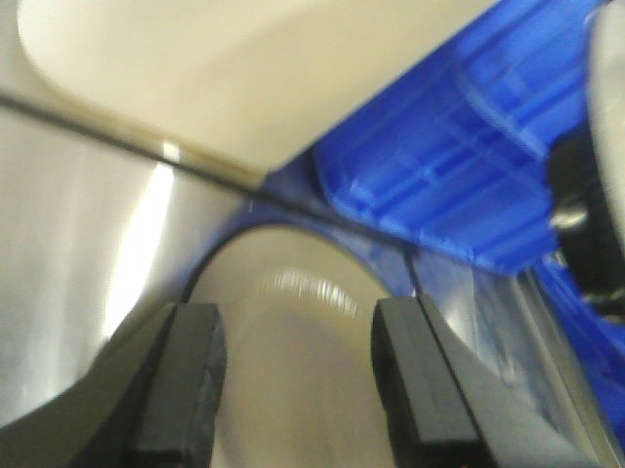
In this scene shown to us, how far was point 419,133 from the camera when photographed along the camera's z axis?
41.3 centimetres

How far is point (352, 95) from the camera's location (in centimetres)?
35.8

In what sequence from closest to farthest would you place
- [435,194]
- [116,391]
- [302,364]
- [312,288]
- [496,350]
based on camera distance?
[116,391] < [302,364] < [312,288] < [435,194] < [496,350]

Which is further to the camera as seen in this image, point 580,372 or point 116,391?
point 580,372

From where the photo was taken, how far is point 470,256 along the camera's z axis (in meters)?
0.63

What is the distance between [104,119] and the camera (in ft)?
1.10

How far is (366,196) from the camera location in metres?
0.47

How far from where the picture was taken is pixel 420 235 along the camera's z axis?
1.837 ft

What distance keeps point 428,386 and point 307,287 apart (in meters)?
0.23

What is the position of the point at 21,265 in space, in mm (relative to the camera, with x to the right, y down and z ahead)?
(-144, 26, 252)

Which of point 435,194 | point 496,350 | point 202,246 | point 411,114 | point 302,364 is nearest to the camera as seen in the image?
point 302,364

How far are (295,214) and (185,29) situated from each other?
0.638 ft

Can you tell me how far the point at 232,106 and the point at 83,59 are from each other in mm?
98

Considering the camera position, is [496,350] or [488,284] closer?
[496,350]

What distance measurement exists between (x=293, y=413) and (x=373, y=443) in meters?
0.06

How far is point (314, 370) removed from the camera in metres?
0.29

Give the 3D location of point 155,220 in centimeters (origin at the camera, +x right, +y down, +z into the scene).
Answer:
(-9.8, 0.4, 33.1)

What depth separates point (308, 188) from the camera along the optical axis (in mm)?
468

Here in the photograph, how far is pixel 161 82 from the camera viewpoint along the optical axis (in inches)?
12.37

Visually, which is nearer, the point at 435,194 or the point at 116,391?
the point at 116,391

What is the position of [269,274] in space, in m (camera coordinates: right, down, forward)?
(-0.018, 0.036, 0.290)

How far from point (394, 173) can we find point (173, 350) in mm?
377

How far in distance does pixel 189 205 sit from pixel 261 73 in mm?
111
